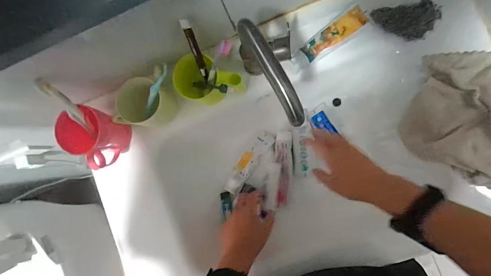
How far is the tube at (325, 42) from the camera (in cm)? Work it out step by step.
Endpoints: (294, 68), (365, 10)
Actual size: about 17.2 cm
Size in pixels = sqrt((365 - 294)^2 + (68 - 10)^2) = 92 px
Focal length: about 290 px
Distance = focal length * actual size / size in pixels = 290 * 17.2 / 92 = 54.2 cm
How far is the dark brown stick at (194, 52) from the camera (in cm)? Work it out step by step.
Endpoints: (181, 19), (207, 80)
Actual size: about 11.0 cm
Size in pixels = sqrt((207 - 181)^2 + (80 - 19)^2) = 66 px
Distance = focal length * actual size / size in pixels = 290 * 11.0 / 66 = 48.3 cm
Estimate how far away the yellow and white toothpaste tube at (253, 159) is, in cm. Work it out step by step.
Endpoints: (273, 133), (227, 191)
Actual size: about 17.4 cm
Size in pixels = sqrt((273 - 227)^2 + (191 - 133)^2) = 74 px
Distance = focal length * actual size / size in pixels = 290 * 17.4 / 74 = 68.2 cm
